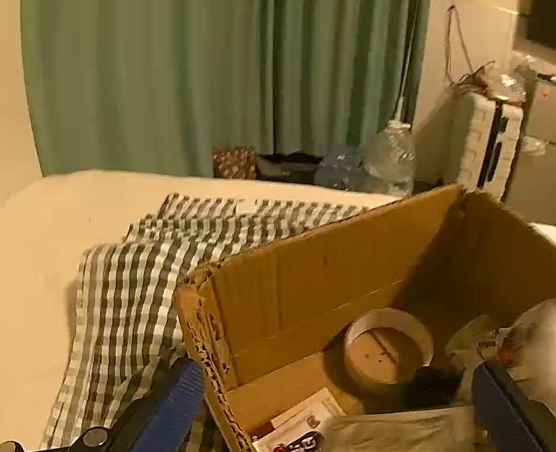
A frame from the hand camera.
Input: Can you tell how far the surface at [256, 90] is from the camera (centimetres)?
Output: The camera is 197.3 centimetres from the surface at [256, 90].
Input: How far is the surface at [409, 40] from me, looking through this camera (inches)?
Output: The surface at [409, 40] sits about 67.8 inches away.
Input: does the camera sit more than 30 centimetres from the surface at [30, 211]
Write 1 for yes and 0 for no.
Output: 1
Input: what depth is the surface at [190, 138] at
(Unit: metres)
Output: 1.202 metres or so.
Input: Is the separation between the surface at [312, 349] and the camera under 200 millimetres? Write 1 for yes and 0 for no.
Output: 0
